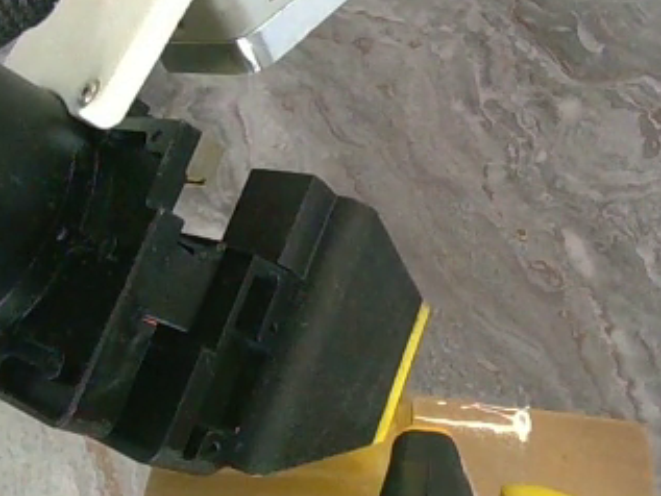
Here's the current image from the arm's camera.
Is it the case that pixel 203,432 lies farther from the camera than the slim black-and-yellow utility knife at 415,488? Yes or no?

Yes

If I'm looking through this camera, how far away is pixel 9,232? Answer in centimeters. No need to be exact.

16 cm

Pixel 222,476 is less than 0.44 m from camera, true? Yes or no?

Yes

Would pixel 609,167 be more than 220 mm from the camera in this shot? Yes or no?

Yes

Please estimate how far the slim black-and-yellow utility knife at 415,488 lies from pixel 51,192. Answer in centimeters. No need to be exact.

10 cm

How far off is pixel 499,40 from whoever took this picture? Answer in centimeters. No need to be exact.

54 cm

